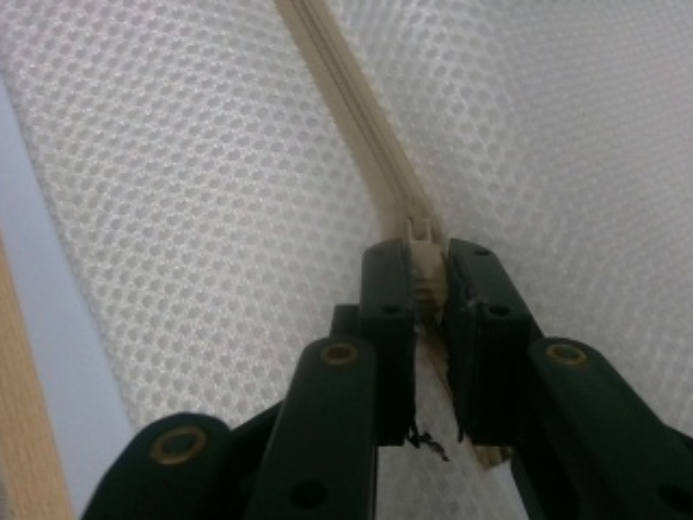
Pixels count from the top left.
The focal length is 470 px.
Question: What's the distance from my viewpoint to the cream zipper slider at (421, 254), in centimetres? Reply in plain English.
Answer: The camera sees the cream zipper slider at (421, 254) at a depth of 9.6 cm.

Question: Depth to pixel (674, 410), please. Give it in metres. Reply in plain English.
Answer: Seen from the camera, pixel (674, 410) lies at a depth of 0.096 m.

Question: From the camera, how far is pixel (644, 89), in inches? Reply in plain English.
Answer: The depth of pixel (644, 89) is 5.5 in.

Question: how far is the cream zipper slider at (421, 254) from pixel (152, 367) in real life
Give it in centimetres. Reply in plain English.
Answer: A string stretched from pixel (152, 367) to the cream zipper slider at (421, 254) would measure 6.2 cm.

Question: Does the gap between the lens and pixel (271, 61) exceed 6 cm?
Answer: yes

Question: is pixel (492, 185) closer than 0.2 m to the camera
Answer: yes

